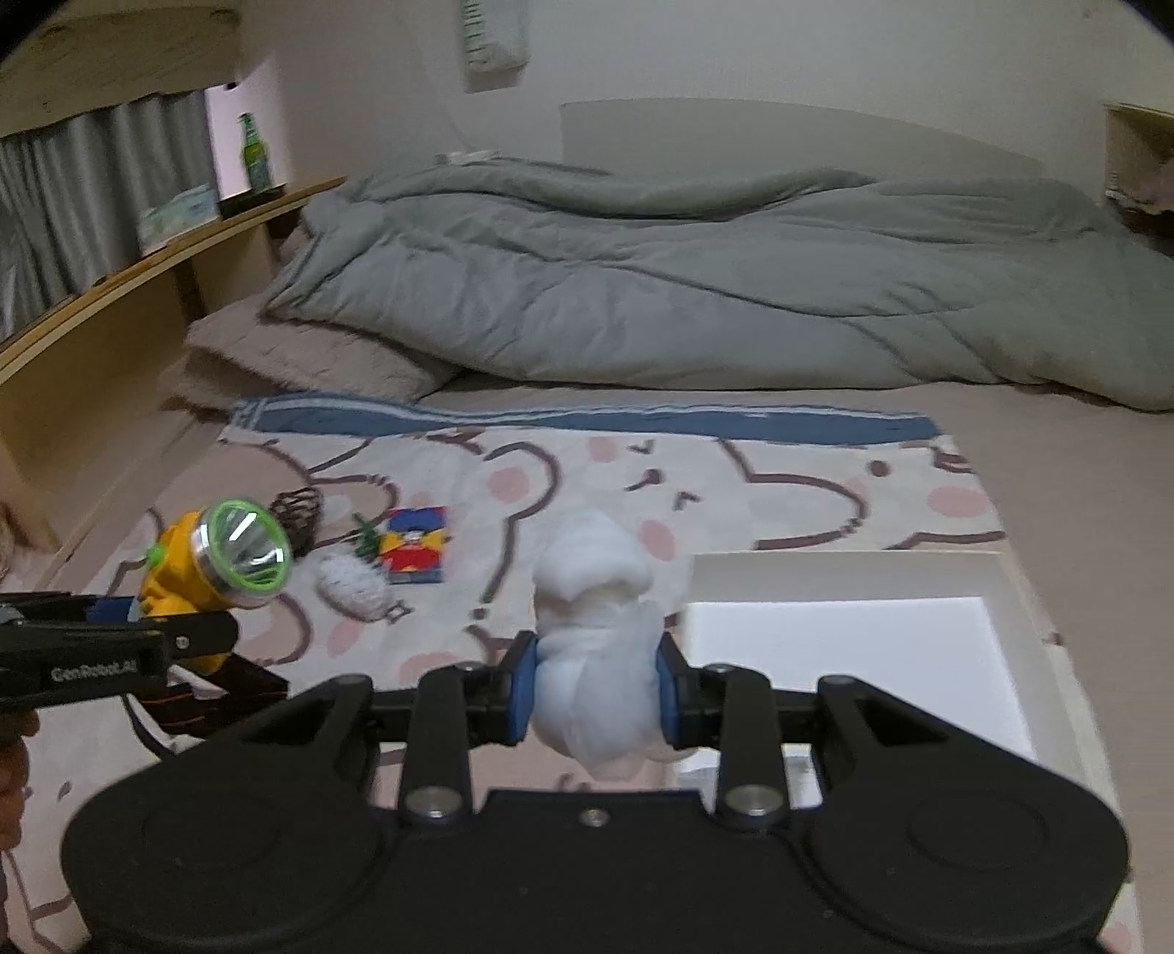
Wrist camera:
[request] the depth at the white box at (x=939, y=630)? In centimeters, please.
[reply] 37.0
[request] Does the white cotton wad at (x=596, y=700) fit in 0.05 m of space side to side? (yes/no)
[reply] yes
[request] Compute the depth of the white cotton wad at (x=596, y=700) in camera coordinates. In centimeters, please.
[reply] 11.7
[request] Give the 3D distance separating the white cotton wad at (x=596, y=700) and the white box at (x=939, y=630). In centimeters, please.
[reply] 37.7
